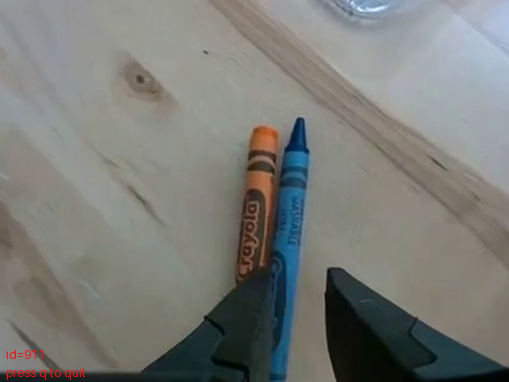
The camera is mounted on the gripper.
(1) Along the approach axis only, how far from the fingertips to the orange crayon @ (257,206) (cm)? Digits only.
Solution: 2
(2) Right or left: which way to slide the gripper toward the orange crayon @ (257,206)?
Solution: left
